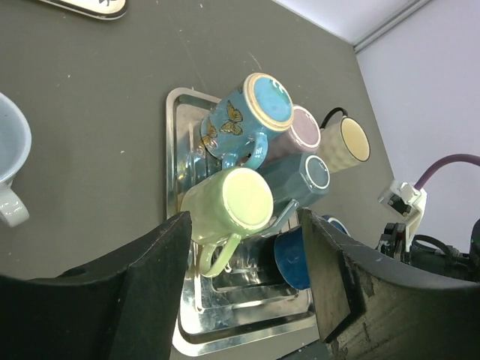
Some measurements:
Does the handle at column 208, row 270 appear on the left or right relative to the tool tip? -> left
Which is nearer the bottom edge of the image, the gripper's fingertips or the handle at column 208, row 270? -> the handle at column 208, row 270
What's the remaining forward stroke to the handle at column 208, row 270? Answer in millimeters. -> 53
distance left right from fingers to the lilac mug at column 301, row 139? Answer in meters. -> 0.080 to the right
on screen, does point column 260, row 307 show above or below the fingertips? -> below
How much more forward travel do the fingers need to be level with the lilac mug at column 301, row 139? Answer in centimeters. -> 24.2
